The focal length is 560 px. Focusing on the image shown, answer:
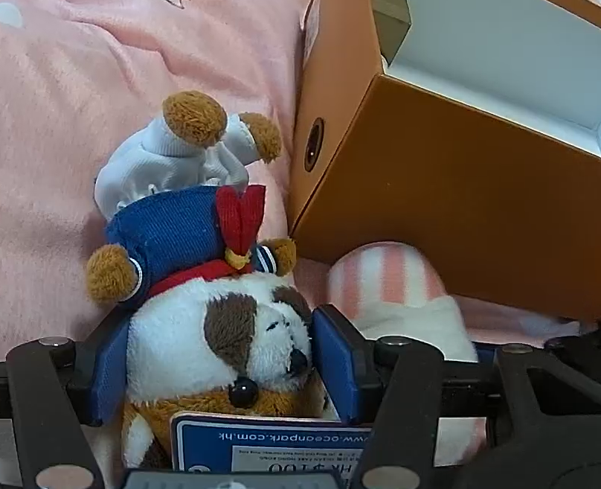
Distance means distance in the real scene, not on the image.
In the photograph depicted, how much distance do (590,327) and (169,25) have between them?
321 mm

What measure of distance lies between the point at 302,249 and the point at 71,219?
0.132 m

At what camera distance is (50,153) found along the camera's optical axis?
0.571 ft

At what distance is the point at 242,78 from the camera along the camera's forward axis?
1.016ft

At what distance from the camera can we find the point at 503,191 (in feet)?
0.762

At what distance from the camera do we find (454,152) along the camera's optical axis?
0.709 ft

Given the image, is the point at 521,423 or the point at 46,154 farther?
the point at 46,154

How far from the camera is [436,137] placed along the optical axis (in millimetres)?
211

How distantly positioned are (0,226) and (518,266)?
9.57 inches

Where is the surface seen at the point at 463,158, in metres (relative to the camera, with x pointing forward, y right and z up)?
(0.219, 0.067, 0.034)

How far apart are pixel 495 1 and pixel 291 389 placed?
35.4cm

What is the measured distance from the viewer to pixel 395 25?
34.7cm

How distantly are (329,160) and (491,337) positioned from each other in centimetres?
14.6

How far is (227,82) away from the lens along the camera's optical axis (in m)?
0.301

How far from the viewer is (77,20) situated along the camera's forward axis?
0.882 ft

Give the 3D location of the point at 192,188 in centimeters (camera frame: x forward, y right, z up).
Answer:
(14.6, -2.9, 1.5)

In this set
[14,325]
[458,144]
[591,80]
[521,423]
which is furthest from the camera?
[591,80]

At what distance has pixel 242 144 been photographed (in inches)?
6.37

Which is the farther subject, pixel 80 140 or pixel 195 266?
pixel 80 140

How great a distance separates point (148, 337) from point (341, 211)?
14.0 centimetres

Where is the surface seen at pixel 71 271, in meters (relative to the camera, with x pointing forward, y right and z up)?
(0.164, -0.072, -0.010)

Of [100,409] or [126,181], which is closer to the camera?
[100,409]

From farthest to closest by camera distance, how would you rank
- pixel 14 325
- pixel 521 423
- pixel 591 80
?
pixel 591 80 → pixel 14 325 → pixel 521 423
